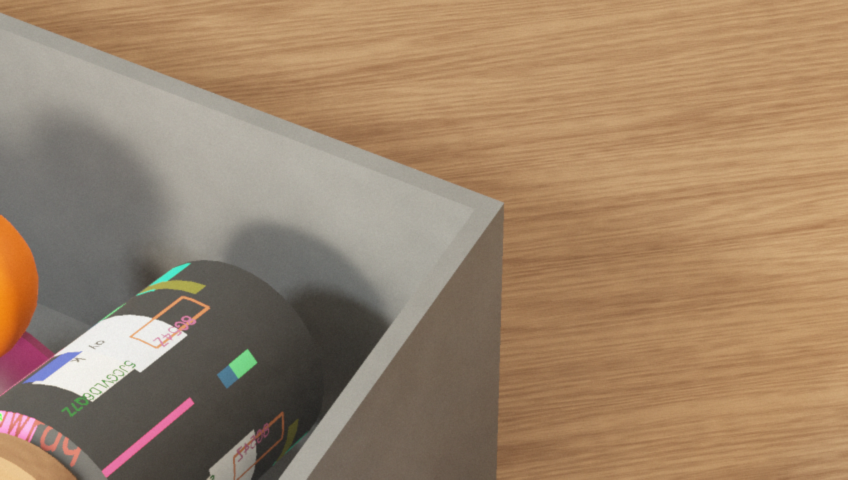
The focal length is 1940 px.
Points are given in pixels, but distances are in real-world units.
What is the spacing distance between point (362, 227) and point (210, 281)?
61 mm

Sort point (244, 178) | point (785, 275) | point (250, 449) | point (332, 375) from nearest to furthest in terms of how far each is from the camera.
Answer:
point (250, 449) → point (244, 178) → point (332, 375) → point (785, 275)

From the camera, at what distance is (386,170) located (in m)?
0.686

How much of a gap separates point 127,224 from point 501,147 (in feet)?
0.723

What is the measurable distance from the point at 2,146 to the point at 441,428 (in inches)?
9.03

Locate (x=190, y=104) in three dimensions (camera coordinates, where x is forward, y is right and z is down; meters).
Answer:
(0.714, -0.086, -0.050)

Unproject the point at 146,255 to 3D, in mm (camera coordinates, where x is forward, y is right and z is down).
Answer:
(797, -114, 6)

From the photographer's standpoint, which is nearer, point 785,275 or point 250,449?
point 250,449

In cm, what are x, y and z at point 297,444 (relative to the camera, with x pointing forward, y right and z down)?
(81.2, -5.3, 8.6)

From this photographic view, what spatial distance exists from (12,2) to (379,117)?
214mm

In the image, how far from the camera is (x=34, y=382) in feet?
2.078

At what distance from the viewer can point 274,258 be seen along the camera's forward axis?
2.470ft

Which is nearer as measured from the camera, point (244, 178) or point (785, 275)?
point (244, 178)

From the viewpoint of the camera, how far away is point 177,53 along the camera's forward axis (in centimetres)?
98.6

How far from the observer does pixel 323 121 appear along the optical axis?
3.120 feet

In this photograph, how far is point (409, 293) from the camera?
725mm

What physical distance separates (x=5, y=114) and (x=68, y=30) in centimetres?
22.9

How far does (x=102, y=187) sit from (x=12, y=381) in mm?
90

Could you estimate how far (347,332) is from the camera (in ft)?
2.500

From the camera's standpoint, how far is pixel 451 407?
70.3cm

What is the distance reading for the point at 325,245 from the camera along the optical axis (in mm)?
731

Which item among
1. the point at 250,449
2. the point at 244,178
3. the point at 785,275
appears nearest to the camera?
the point at 250,449
